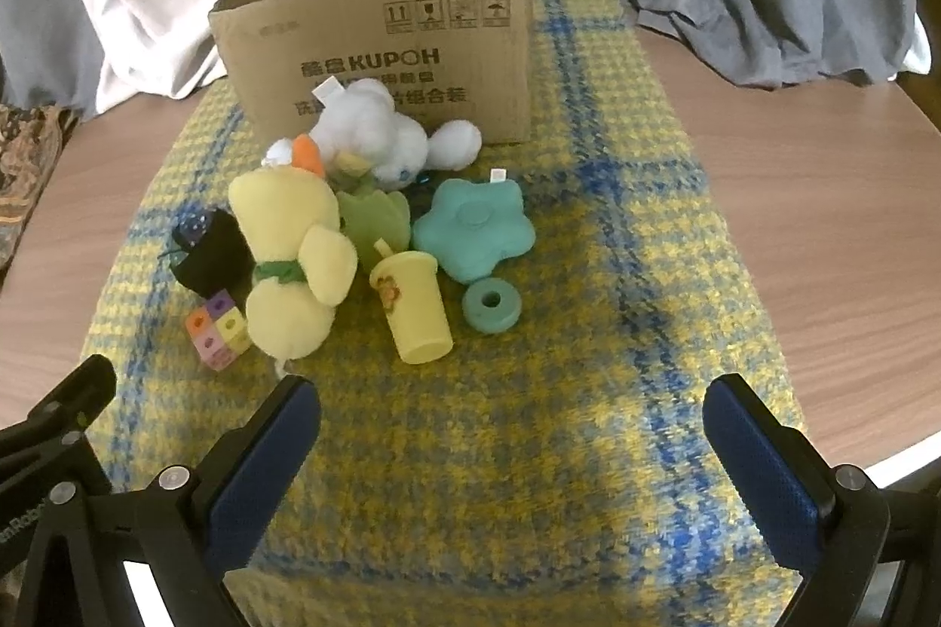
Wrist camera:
Question: Which word wrongly describes where the yellow cup is relative to the coloured cube block @ (222, 327), right or left?
Options: left | right
Answer: left

Question: Assuming grippers parked at each side edge of the image and the closer one picks things up, will the left gripper pick up the yellow plush duck?
Options: no | yes
Answer: yes

Question: If a horizontal line swept down the image from its top edge, which would it touch first, the white plush @ (376, 131) or the yellow cup?
Options: the yellow cup | the white plush
Answer: the white plush

Question: If the image is covered over from the bottom upward, is the yellow plush duck hidden before the white plush @ (376, 131)?
Options: yes | no
Answer: yes

Question: If the yellow plush duck should be pushed away from the teal star plush @ (478, 229), do the fingers go on its right or left side in the camera image?
Options: left | right
Answer: right

Question: Hauling the coloured cube block @ (222, 327) over to the yellow cup, which side of the coloured cube block @ (222, 327) is the leading side, right or left?
Options: right | left
Answer: right

